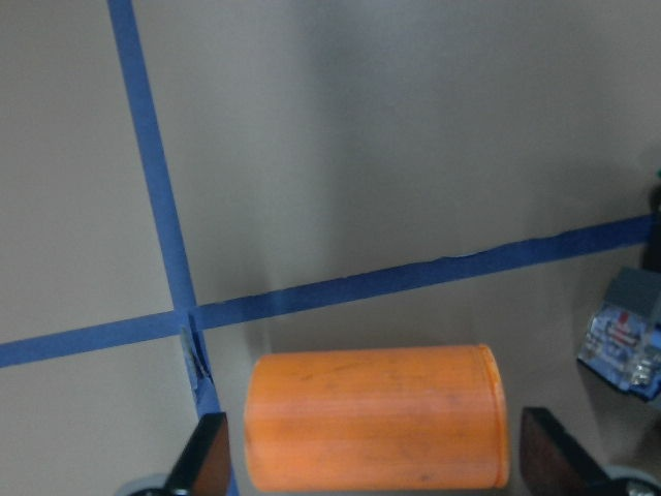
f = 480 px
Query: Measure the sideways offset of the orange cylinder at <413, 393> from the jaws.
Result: Right: 0.5in.
